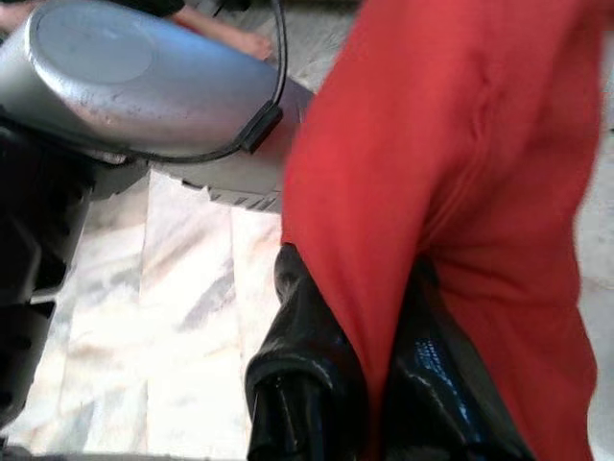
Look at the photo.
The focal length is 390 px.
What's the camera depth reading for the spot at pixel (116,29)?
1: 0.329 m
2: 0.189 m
2: 0.189 m
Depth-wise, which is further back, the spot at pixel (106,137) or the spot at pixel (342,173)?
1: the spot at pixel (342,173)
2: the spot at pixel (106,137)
2: the spot at pixel (106,137)
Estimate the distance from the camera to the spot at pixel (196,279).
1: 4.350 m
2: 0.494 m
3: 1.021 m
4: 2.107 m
3: 1.021 m
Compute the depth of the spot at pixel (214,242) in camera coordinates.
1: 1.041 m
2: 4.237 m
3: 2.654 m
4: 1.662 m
1: 1.041 m
